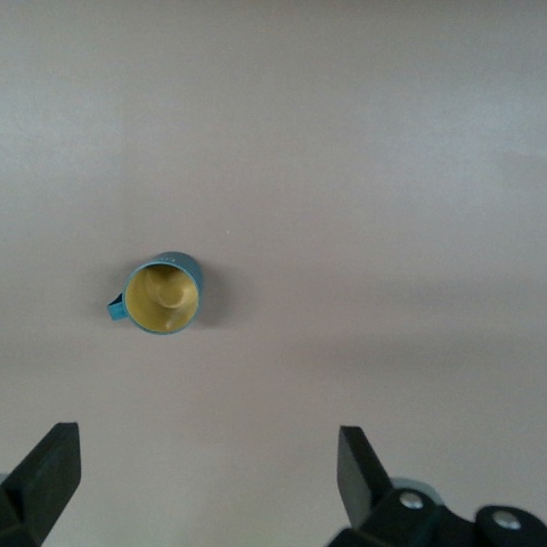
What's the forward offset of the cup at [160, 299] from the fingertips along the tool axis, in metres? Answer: 0.402 metres
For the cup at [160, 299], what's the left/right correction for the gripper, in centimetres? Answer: 9.0 centimetres to the left
